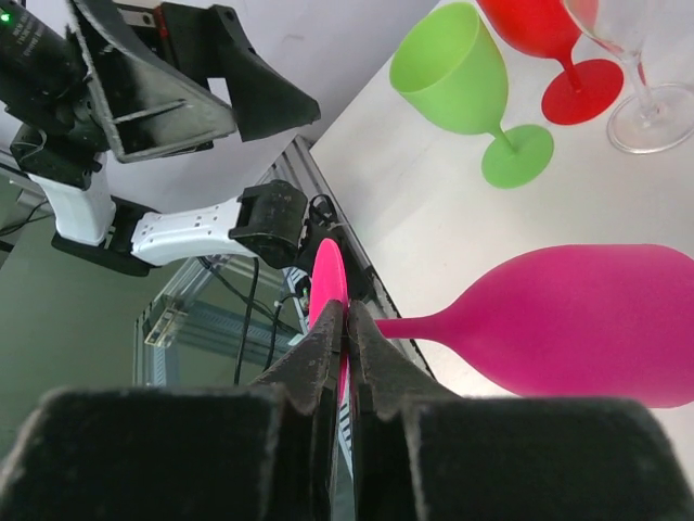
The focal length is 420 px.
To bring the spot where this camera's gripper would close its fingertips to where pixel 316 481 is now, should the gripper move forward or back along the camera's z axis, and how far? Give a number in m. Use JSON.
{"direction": "back", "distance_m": 0.093}

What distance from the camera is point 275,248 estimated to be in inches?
18.91

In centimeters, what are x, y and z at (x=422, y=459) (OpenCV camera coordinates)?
(0.5, 1.5, 3.1)

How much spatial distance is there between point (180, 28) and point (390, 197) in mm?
319

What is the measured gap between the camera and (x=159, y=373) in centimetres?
79.2

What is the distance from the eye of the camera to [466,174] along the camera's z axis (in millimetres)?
479

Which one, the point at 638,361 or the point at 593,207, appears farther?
the point at 593,207

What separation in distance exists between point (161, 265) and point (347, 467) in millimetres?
571

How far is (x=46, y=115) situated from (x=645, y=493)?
1.303 feet

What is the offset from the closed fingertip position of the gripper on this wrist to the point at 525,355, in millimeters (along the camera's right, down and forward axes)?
(73, 22, 22)

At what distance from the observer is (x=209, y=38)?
0.314m

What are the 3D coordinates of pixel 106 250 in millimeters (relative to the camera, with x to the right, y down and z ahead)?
(-326, -14, 562)

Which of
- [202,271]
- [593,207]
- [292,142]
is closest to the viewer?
[593,207]

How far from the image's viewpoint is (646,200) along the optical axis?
0.343m

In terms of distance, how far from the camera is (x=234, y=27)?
1.037ft

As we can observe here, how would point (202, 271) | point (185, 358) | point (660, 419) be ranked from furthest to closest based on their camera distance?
point (185, 358) > point (202, 271) > point (660, 419)

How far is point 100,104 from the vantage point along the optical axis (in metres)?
0.246

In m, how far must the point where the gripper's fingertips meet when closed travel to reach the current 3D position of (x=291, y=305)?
0.475

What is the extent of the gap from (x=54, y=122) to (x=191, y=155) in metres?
0.442

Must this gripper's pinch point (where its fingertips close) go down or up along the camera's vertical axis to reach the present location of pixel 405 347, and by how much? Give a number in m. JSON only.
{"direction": "down", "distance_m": 0.075}

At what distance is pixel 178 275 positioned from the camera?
0.892 metres

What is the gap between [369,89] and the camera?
68.1 cm

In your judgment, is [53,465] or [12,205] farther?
[12,205]

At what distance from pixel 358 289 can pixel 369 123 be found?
27.8 centimetres

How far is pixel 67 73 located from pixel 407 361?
1.117 feet

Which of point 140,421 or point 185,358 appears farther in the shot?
point 185,358

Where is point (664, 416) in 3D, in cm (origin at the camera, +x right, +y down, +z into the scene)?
(21.2, 10.5, 28.3)
